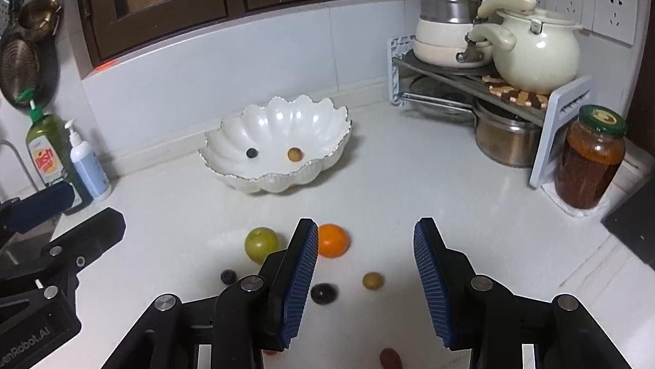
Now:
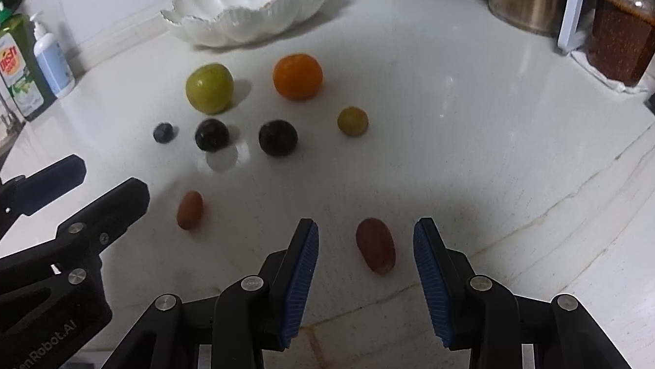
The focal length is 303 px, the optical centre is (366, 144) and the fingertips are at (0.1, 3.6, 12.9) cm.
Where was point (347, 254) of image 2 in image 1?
out of view
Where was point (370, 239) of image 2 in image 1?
[388, 361]
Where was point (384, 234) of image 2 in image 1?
[396, 357]
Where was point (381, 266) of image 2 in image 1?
out of view
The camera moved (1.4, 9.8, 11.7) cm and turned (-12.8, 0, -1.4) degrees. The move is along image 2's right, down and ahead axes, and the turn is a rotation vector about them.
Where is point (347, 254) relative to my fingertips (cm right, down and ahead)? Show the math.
In image 1: out of view, so can't triangulate
Depth by eye ≈ 16.3 cm
Right of the camera ≈ -1.1 cm
Down from the camera ≈ 6.2 cm
Offset = (right, down, depth) - fingertips = (-1.1, 6.2, 16.3) - (0.1, 3.6, 12.9) = (-1.2, 2.6, 3.4) cm
Is that point where the fingertips would close? no
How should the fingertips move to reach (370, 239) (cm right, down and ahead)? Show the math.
In image 1: (388, 361)
Lens distortion: too large to triangulate
Depth by eye ≈ 15.6 cm
Right of the camera ≈ 0.2 cm
Down from the camera ≈ 5.1 cm
Offset = (right, down, depth) - fingertips = (0.2, 5.1, 15.6) - (0.1, 3.6, 12.9) = (0.1, 1.5, 2.7) cm
Is that point where the fingertips would close? no
